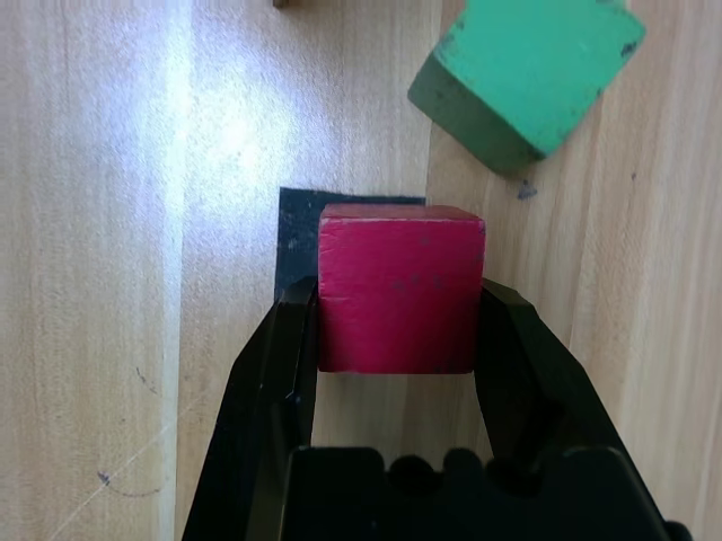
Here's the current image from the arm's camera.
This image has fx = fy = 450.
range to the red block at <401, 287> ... 0.111 meters
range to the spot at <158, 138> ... 0.147 meters
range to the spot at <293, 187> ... 0.152 meters
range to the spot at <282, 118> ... 0.149 meters
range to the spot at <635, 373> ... 0.163 meters
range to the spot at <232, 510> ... 0.062 meters
